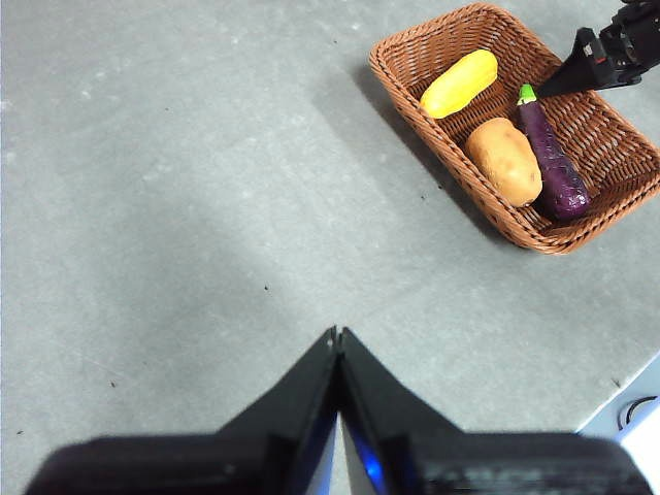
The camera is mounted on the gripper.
est. distance the basket at pixel (x=520, y=125) to the spot at (x=209, y=51) (centimeters) ... 36.9
the spot at (x=204, y=17) z-depth (centimeters) ... 59.0
distance the spot at (x=314, y=302) to the spot at (x=204, y=17) (centimeters) ... 40.3
the spot at (x=167, y=354) compared to the basket at pixel (x=520, y=125), nearer ... spot at (x=167, y=354)
depth separation the spot at (x=620, y=471) to the spot at (x=314, y=302) (centimeters) ... 37.7
depth at the spot at (x=495, y=150) (centimeters) ... 45.6
